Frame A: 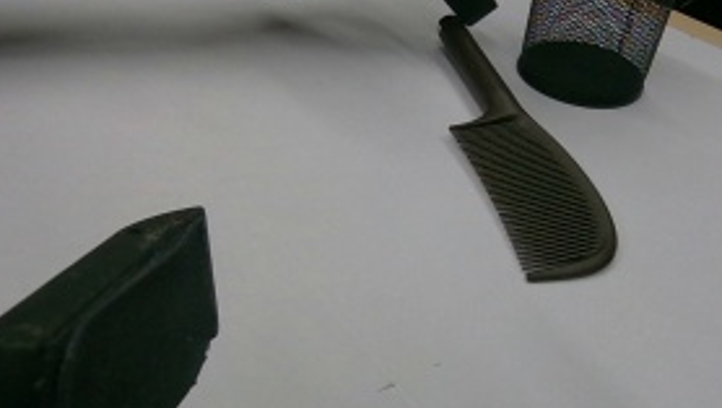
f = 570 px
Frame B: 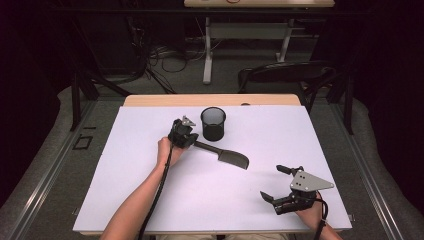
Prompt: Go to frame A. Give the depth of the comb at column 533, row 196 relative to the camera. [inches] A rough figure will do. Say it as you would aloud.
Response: ten inches

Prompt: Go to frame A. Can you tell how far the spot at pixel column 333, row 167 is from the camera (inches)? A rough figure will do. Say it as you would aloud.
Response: eleven inches

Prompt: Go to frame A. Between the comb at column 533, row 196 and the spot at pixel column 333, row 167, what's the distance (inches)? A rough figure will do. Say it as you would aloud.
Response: four inches

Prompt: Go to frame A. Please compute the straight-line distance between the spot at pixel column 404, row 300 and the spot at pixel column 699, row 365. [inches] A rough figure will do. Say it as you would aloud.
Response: four inches

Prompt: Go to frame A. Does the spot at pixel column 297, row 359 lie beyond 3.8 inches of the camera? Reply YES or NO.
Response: YES

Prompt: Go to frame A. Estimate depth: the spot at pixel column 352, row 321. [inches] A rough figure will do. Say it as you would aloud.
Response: eight inches

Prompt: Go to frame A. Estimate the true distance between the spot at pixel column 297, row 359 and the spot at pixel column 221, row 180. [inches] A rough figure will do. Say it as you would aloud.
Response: four inches

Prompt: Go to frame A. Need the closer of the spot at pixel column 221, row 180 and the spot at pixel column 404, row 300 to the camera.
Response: the spot at pixel column 404, row 300

